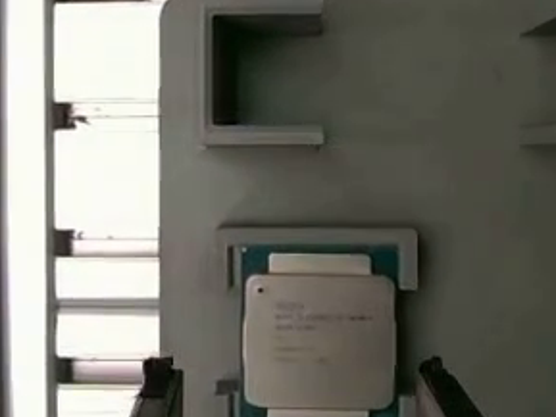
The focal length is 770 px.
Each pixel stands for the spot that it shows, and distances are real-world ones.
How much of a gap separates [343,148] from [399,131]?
0.69 inches

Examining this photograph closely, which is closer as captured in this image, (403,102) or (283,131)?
(283,131)

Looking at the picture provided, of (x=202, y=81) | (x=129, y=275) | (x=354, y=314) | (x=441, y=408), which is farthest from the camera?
(x=129, y=275)

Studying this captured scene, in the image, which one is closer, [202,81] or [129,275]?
[202,81]

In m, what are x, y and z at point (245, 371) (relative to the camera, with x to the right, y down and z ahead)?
(-0.009, 0.046, 0.221)

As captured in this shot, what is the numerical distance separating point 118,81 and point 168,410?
0.130 metres

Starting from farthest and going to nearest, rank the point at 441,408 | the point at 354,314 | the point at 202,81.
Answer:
the point at 354,314 > the point at 202,81 > the point at 441,408

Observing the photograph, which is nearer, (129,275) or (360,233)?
(360,233)

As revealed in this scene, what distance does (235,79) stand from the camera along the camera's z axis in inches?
8.83

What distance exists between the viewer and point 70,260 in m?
0.240

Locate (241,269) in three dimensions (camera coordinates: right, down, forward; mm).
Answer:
(-11, 17, 220)

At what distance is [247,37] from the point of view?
224mm

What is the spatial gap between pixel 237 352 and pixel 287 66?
0.087 meters

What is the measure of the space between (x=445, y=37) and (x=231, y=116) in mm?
68

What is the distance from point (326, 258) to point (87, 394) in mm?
89

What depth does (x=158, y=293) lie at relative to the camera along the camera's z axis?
0.234m

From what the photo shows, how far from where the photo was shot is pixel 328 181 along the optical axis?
230mm

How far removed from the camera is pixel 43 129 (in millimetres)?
235

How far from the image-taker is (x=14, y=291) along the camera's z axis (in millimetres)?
240

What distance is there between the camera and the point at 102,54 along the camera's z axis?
0.233 m

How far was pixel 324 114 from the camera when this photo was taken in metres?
0.228

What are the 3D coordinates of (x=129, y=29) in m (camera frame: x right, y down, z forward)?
(-0.046, -0.056, 0.232)
